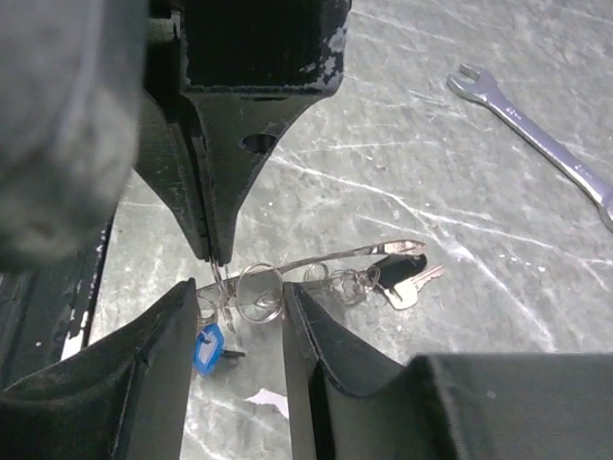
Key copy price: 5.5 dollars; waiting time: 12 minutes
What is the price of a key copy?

A key copy costs 5.5 dollars.

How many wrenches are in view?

There is one wrench in view.

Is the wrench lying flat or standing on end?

The wrench is lying flat on the surface.

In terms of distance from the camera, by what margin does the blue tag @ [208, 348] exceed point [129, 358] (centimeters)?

approximately 20.7 cm

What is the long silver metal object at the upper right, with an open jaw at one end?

A wrench

